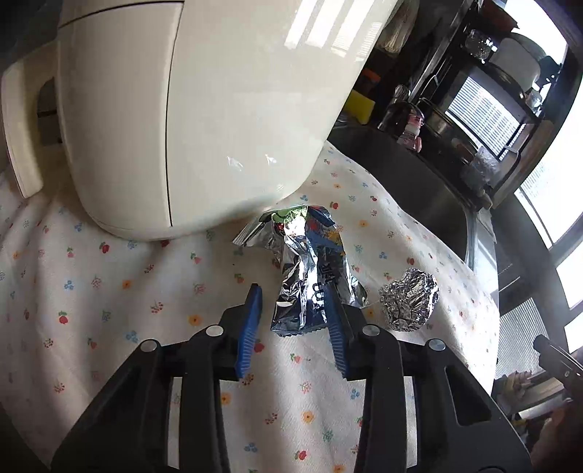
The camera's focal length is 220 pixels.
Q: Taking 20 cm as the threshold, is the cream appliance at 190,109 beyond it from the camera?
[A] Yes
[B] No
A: [B]
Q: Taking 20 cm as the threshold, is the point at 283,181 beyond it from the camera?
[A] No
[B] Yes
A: [A]
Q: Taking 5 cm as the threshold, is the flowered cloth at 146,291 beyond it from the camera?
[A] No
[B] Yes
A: [B]
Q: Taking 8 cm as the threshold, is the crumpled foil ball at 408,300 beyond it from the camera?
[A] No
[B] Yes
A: [B]
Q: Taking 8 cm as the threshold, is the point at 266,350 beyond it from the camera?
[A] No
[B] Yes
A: [B]
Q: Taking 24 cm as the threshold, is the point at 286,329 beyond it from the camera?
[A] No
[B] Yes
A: [A]
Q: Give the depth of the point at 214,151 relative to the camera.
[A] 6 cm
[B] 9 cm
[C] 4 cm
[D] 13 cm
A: [B]
